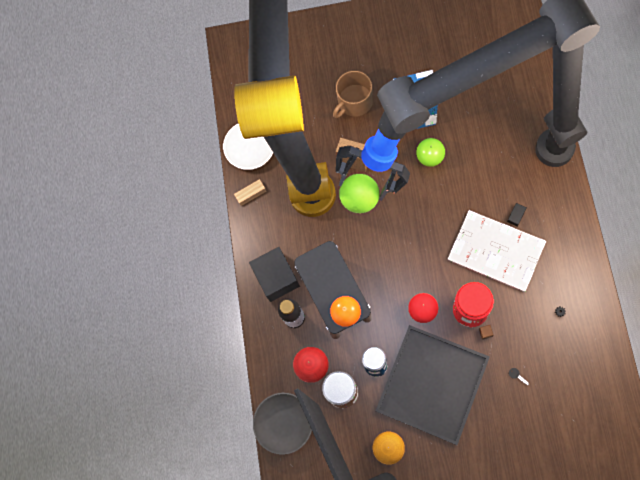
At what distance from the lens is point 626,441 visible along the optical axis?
1.822m

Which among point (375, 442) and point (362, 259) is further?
point (362, 259)

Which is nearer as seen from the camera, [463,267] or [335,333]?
[335,333]

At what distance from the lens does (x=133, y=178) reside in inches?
117.43

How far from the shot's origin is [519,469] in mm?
1828

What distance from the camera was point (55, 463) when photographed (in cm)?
272.9

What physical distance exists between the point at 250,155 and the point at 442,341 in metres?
0.673

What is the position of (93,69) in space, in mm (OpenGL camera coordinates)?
(-863, 649, -3122)

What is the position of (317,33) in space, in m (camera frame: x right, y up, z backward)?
(-0.007, 0.548, -2.176)

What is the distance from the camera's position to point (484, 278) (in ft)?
6.407

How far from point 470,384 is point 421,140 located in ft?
2.021

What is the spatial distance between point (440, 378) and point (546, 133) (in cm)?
65.0

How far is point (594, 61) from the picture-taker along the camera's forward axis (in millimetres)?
2928

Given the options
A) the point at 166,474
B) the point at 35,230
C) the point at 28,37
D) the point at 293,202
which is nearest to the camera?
the point at 293,202

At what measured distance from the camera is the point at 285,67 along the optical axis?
131.8 centimetres

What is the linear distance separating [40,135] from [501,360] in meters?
1.992

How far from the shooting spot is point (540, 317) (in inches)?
75.39
